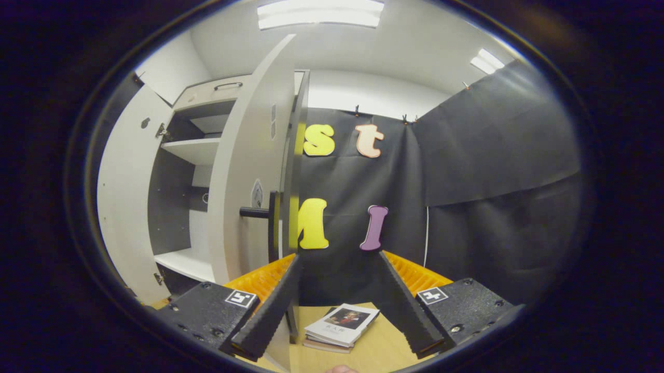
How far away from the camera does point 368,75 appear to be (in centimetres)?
118.3

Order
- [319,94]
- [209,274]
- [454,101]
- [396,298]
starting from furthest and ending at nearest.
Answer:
[319,94], [454,101], [209,274], [396,298]

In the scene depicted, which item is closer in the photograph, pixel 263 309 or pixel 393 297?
pixel 263 309

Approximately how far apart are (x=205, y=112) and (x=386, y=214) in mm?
969

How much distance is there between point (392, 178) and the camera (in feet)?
2.858

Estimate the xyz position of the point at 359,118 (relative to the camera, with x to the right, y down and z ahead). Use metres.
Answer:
(0.172, -0.530, 0.983)

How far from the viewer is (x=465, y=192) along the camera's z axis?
1.977 ft

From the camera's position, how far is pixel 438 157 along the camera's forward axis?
0.773 m

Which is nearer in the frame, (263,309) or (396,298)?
(263,309)

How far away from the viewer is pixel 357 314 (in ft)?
1.605

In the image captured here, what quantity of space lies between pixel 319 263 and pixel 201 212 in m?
0.643

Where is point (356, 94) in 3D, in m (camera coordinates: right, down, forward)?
(0.174, -0.840, 1.067)

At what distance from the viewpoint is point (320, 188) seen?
0.841 meters

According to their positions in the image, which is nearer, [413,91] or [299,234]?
[299,234]

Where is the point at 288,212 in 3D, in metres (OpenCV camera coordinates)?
(-0.090, 0.050, 0.318)

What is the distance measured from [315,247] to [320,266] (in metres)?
0.126

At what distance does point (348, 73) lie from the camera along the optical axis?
1.187m

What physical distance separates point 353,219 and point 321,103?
2.935 ft

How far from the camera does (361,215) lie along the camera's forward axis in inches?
32.59

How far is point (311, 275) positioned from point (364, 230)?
1.312ft

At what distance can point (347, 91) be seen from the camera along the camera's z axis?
107.2 cm

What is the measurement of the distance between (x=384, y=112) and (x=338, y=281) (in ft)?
4.159

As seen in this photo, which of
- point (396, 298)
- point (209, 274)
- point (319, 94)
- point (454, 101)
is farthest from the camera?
point (319, 94)
